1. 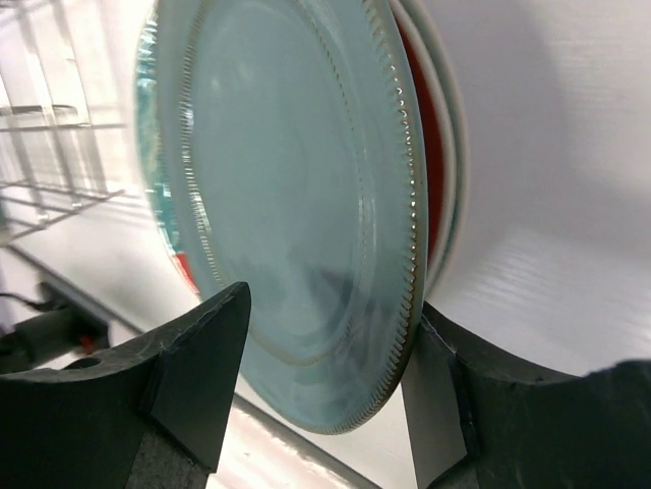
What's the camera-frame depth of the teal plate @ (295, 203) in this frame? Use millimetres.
Roughly 180 mm.
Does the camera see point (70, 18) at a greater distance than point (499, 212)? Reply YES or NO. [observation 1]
YES.
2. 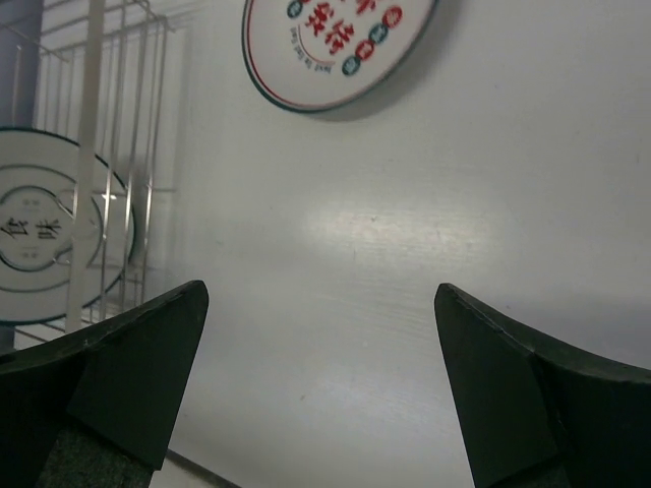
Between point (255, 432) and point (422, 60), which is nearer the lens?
Point (422, 60).
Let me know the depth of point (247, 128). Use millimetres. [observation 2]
Roughly 404 mm.
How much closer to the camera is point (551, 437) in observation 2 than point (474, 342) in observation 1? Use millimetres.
21 mm.
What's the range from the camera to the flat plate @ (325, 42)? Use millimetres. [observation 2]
Roughly 341 mm.
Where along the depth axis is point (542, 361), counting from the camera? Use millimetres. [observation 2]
Roughly 77 mm.
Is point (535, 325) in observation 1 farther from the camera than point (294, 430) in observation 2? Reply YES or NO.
NO.
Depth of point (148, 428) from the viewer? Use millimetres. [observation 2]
Roughly 106 mm.
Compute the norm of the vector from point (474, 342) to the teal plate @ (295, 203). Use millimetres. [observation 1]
Roughly 110 mm.
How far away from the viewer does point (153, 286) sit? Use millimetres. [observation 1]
Roughly 388 mm.
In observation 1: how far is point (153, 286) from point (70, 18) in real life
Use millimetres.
Roughly 243 mm.
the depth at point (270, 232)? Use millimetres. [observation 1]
Roughly 199 mm.
